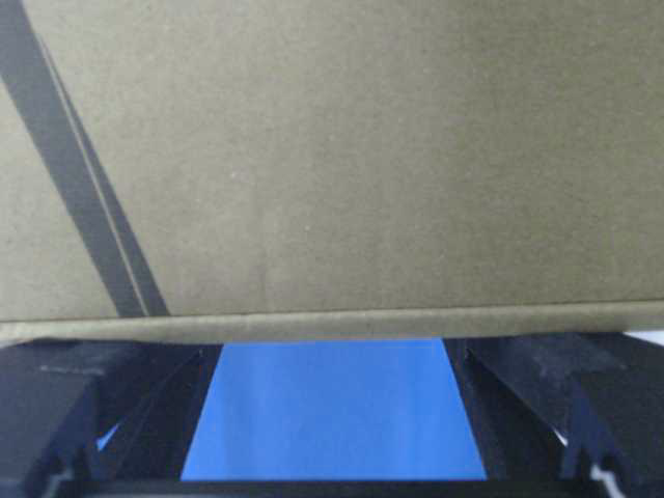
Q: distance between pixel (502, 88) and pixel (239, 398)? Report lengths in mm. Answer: 303 mm
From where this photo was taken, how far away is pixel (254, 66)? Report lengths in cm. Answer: 8.8 cm
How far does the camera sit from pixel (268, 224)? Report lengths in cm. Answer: 9.7 cm
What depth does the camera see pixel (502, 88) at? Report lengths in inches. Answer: 3.5 in
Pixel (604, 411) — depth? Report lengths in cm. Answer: 8.1 cm
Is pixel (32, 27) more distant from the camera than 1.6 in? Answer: yes
